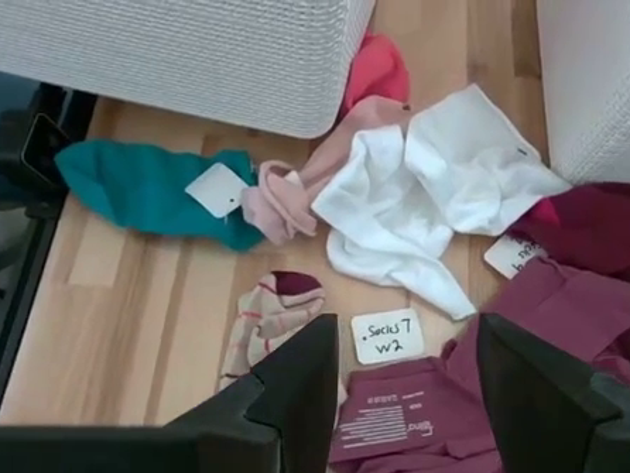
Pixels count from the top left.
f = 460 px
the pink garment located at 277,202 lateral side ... left
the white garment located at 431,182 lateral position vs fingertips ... 3.9 cm to the right
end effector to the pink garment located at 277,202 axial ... 20.7 cm
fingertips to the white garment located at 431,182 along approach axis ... 23.0 cm
